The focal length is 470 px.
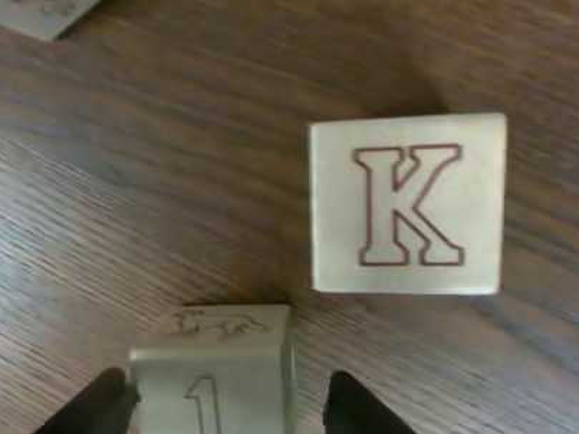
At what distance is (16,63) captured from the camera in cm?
11.3

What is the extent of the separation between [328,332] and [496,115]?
62 millimetres

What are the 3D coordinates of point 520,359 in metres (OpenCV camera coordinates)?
(0.052, 0.033, 0.113)

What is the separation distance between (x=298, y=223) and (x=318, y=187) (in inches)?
1.24

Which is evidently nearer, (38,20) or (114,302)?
(38,20)

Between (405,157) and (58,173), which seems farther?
(58,173)

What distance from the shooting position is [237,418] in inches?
3.52

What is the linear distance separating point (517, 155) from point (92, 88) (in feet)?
0.33

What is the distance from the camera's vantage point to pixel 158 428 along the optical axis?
90 mm

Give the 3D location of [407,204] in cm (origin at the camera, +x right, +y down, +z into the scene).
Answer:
(1.9, -0.2, 8.2)

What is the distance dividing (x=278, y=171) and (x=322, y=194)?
0.103 ft

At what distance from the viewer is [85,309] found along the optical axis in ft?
0.40

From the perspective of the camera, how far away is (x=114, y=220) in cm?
11.7

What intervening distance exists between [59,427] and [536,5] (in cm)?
11.9

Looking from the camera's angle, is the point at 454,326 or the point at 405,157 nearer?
the point at 405,157

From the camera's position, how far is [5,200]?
4.66 inches

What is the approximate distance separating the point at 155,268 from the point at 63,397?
4.9 centimetres

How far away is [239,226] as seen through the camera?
0.376ft

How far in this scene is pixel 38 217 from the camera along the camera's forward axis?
118mm

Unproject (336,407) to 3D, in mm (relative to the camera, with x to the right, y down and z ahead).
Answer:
(8, 35, 88)

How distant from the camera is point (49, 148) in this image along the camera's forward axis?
116 millimetres
